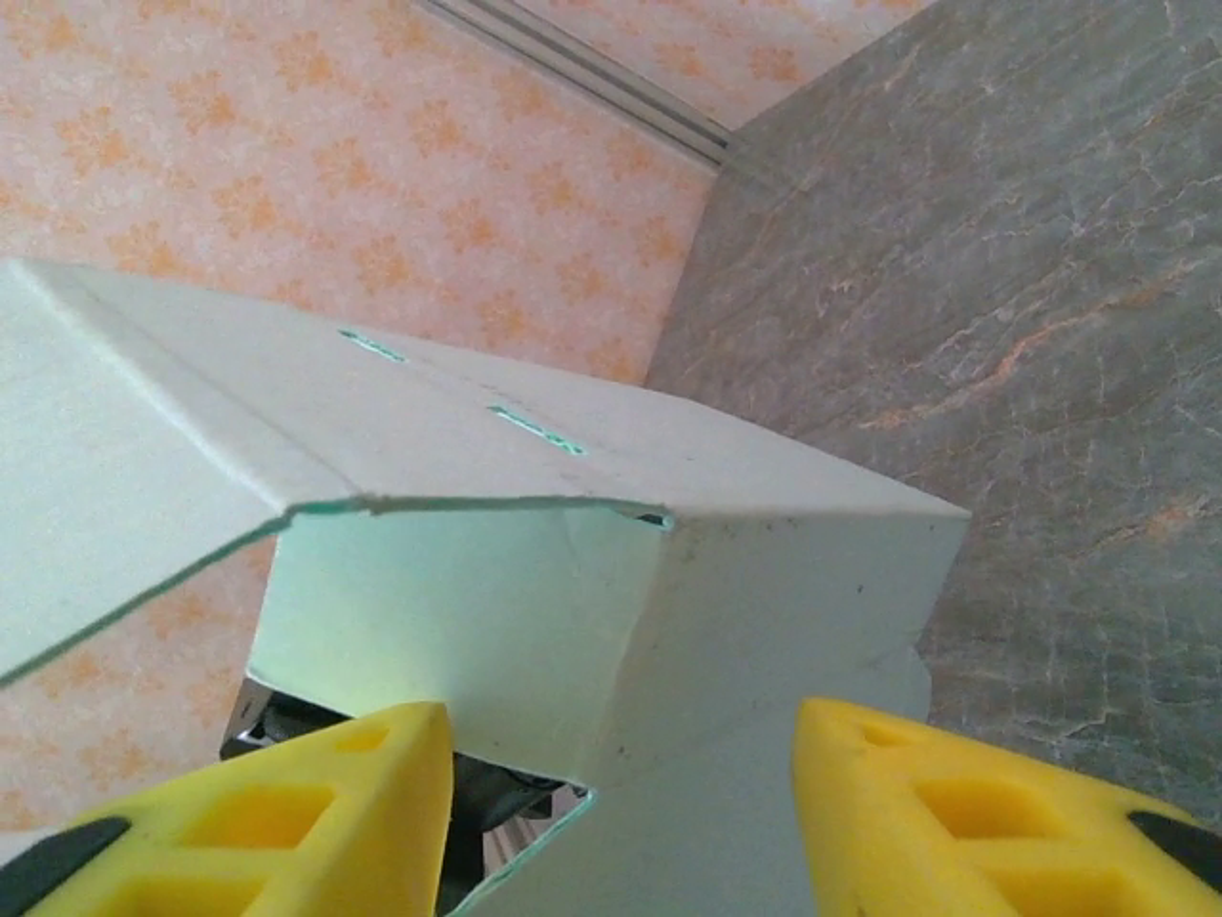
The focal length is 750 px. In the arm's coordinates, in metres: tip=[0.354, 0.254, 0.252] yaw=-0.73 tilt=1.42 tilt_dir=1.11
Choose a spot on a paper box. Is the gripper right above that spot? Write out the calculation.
Paper box: at (621, 574)
Going straight down, the gripper lands at: (621, 733)
Offset right in the picture ≈ 0.012 m
Offset up in the picture ≈ 0.013 m
Picture right, in the arm's axes = (cos(yaw), sin(yaw)) = (cos(-0.73), sin(-0.73)) = (0.745, -0.667)
Picture up, in the arm's axes = (-sin(yaw), cos(yaw)) = (0.667, 0.745)
Move = offset right × picture right + offset up × picture up = 0.012 × (0.745, -0.667) + 0.013 × (0.667, 0.745) = (0.018, 0.002) m
Target = tip + move = (0.354, 0.254) + (0.018, 0.002) = (0.372, 0.256) m
Length of the move = √(0.018² + 0.002²) = 0.018 m
Lined up (within 0.02 m)? 0.018 < 0.02, so yes
